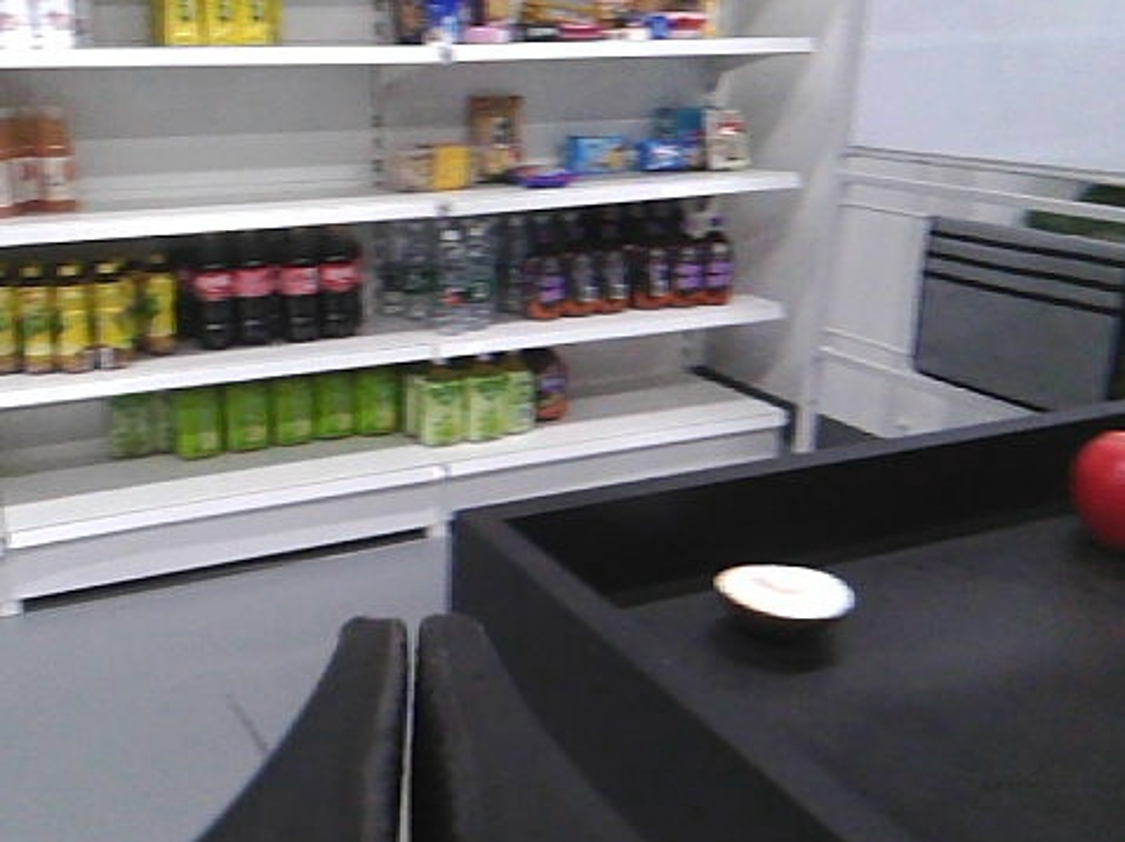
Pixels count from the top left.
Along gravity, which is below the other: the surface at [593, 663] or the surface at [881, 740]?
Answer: surface at [881, 740]
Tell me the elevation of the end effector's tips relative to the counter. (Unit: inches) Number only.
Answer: 11.9
